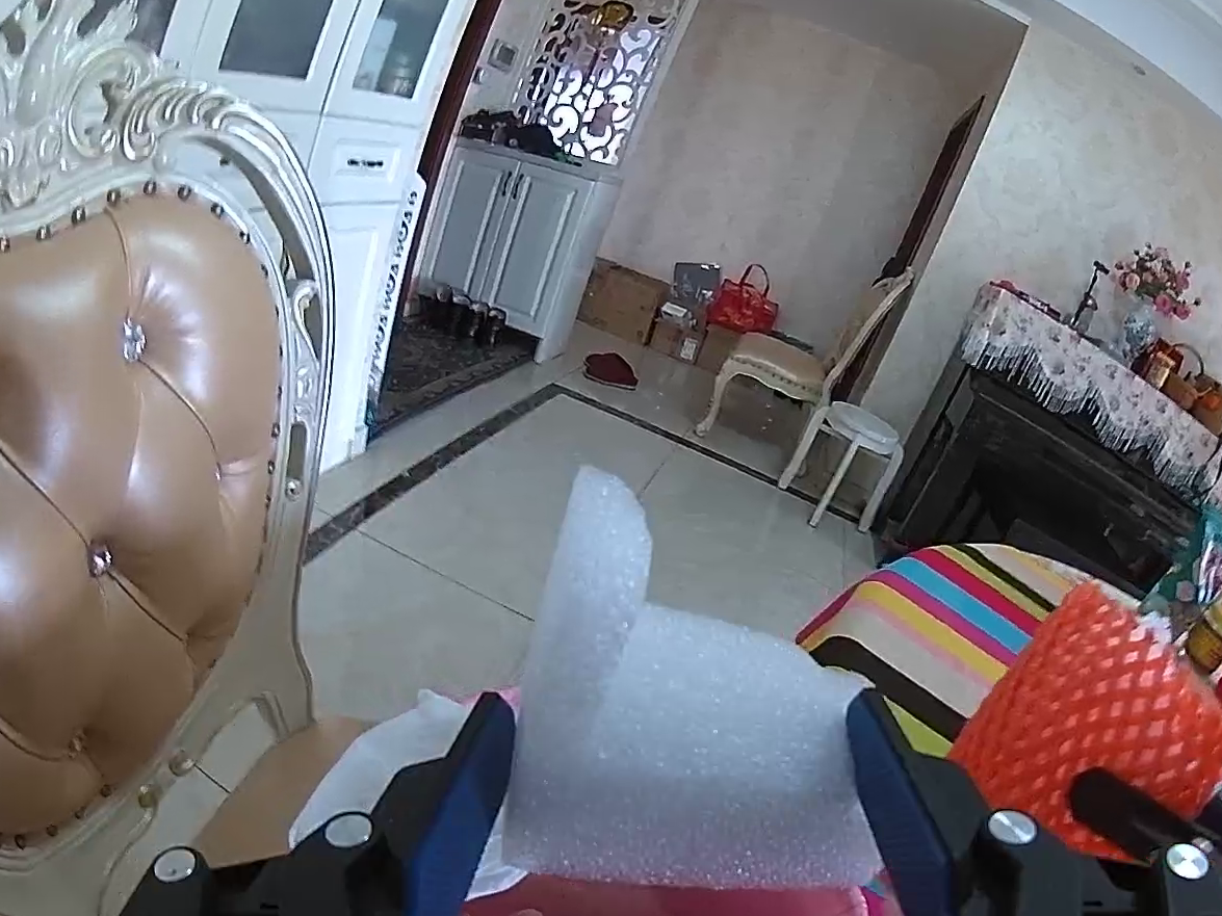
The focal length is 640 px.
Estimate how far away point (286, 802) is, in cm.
48.0
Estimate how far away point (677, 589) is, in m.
1.861
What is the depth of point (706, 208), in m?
3.695
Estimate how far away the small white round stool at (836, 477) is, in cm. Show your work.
Physical size ≈ 52.4 cm
Edges: (813, 525), (869, 413)
Size in the image = √((869 - 813)² + (525 - 413)²) = 125 px
Depth = focal length · physical size / size in the image = 640 · 52.4 / 125 = 268.3 cm
